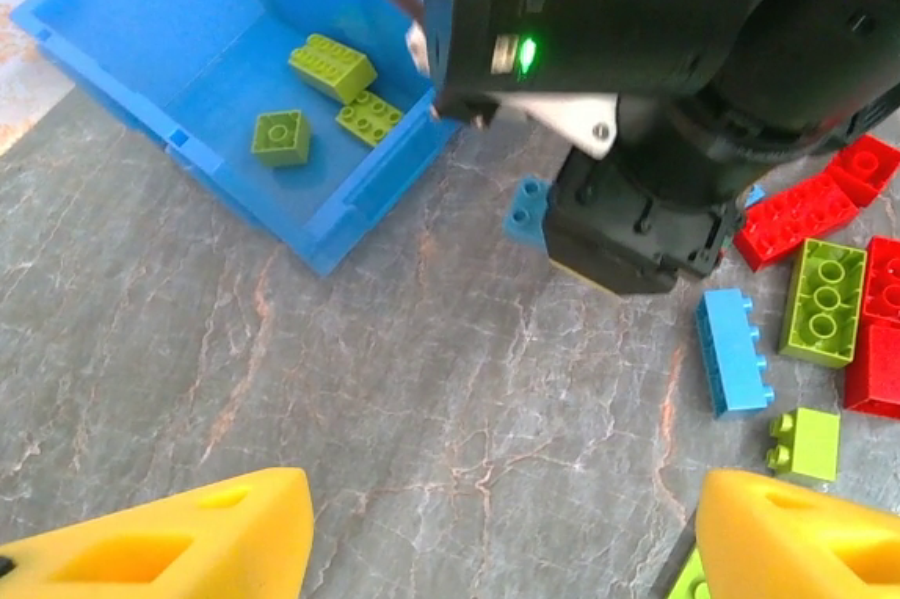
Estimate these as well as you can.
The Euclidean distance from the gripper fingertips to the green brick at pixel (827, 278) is 31 cm.
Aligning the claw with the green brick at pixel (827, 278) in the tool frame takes 18 cm right and 8 cm down.
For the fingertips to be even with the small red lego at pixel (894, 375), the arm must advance 18 cm.
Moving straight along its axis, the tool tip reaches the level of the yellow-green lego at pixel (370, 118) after 36 cm.
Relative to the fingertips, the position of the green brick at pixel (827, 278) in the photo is higher.
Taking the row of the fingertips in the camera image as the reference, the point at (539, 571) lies below it.
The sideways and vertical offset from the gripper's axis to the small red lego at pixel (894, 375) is 19 cm right and 11 cm down.
